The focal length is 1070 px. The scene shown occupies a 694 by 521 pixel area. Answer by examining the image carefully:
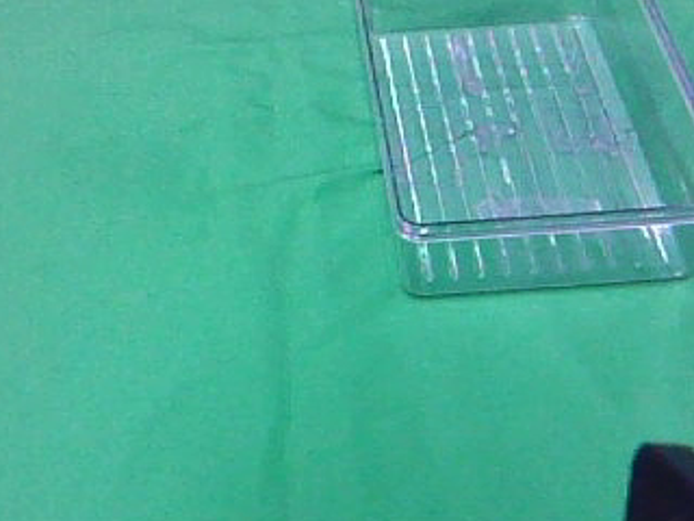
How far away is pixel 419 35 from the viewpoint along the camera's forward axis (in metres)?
0.556

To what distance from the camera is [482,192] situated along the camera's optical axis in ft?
1.593

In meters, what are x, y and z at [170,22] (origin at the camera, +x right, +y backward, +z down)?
(-0.094, -0.561, -0.126)

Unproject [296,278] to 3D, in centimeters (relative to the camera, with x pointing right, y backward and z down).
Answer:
(-2.2, -45.2, 0.8)

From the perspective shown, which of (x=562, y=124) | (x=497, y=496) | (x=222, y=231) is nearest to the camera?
(x=497, y=496)

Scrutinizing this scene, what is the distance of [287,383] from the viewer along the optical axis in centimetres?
41.9

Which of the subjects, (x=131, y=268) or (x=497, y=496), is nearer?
(x=497, y=496)

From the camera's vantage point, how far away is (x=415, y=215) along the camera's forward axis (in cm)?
47.3

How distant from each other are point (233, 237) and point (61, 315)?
81 mm

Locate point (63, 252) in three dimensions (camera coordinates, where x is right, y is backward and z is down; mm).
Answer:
(-123, -459, -3)

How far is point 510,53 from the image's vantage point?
54.8cm

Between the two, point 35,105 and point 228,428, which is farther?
point 35,105

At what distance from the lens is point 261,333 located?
434 mm

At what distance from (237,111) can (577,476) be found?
9.31 inches

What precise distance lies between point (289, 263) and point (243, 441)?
88 mm

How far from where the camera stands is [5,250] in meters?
0.459

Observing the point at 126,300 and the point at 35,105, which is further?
the point at 35,105

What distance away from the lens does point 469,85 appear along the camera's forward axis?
0.532 m

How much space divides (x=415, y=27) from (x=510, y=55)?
0.052m

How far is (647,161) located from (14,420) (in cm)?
29.9

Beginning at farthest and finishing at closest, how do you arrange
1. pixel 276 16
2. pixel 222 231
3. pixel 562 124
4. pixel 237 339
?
pixel 276 16
pixel 562 124
pixel 222 231
pixel 237 339

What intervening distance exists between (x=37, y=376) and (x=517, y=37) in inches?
11.70

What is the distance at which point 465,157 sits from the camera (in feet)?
1.639
